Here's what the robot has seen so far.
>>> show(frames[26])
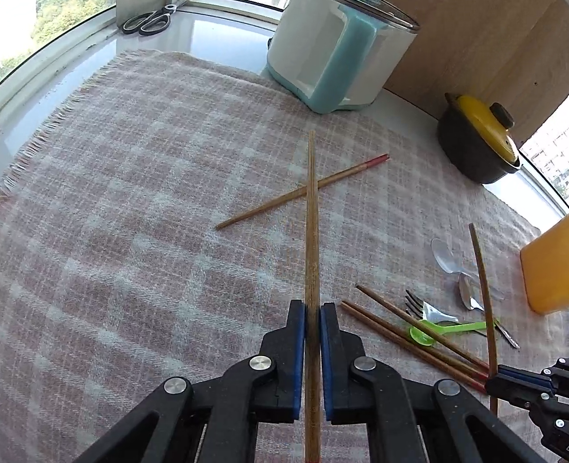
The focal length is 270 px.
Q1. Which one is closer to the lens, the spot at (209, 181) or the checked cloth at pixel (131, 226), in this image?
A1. The checked cloth at pixel (131, 226).

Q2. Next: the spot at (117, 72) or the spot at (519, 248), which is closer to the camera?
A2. The spot at (117, 72).

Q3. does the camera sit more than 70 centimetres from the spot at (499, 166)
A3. No.

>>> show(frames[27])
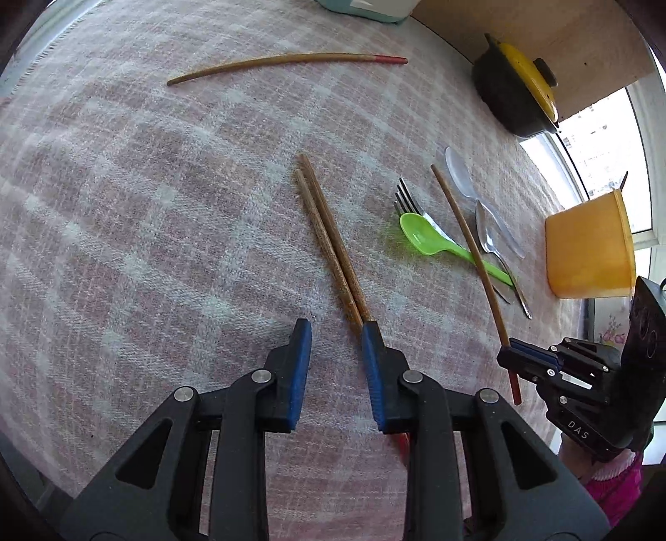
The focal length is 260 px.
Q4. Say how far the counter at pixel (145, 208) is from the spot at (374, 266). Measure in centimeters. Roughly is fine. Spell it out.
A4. Thirteen centimetres.

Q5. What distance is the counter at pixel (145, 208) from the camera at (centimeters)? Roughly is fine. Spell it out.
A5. Ten centimetres.

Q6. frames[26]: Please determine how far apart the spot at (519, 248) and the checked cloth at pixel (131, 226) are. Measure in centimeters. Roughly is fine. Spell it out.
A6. Fifty-three centimetres.

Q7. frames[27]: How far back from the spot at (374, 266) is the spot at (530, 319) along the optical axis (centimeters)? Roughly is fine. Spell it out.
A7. Eight centimetres.

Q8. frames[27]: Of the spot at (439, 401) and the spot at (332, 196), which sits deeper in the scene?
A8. The spot at (332, 196).

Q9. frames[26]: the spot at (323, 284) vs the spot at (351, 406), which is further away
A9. The spot at (323, 284).

